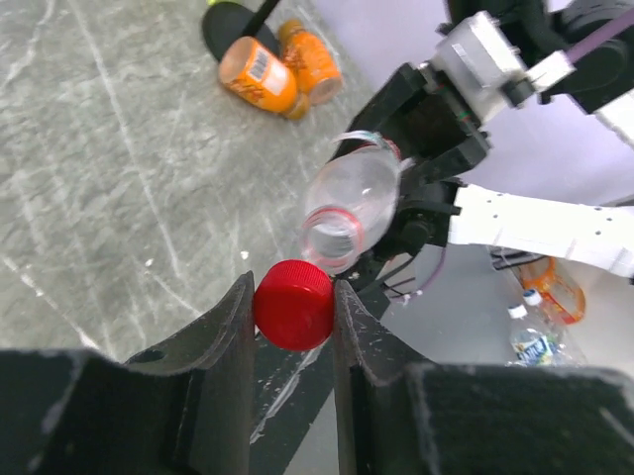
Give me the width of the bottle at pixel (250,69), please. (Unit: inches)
2.5 in.

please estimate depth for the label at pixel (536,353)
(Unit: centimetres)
69.7 cm.

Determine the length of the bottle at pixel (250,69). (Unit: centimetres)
12.5 cm.

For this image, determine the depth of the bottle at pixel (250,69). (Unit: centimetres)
44.4 cm.

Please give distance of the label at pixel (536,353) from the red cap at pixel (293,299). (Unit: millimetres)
733 mm.

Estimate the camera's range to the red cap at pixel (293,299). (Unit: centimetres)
11.8 cm.

